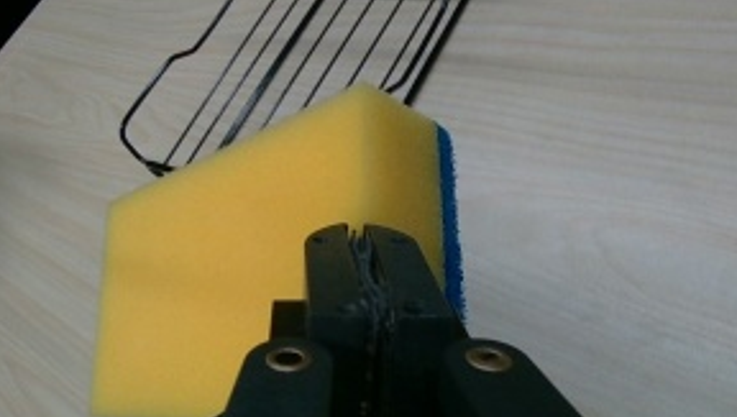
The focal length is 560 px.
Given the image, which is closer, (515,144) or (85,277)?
(515,144)

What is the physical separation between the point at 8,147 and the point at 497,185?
0.402 metres

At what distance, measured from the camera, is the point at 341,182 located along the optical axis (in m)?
0.122

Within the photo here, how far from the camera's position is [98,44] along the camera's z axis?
470mm

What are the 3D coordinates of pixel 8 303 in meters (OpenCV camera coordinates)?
(-0.238, 0.063, 0.340)

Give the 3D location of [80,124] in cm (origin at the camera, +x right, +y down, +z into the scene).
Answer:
(-22.6, -6.7, 41.6)

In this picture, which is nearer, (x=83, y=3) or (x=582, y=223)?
(x=582, y=223)

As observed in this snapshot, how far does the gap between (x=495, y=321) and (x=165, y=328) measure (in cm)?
13.6

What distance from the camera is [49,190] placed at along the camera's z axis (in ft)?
1.267

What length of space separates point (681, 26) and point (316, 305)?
0.269 metres

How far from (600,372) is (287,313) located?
0.160 meters

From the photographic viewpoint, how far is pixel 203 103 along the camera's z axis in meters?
0.373

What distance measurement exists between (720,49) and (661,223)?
0.297 feet

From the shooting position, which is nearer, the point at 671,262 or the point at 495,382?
the point at 495,382

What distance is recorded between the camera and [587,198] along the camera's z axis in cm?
24.9

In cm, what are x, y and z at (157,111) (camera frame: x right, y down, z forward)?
(-15.1, -7.0, 38.7)

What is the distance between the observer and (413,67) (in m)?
0.312

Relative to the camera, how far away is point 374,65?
335 mm

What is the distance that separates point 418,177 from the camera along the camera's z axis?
139 mm

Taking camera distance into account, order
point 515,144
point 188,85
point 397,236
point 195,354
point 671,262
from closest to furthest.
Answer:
point 397,236, point 195,354, point 671,262, point 515,144, point 188,85

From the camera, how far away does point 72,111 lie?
429mm

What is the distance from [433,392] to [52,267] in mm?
342

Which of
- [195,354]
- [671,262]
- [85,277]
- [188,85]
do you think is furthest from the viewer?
[188,85]
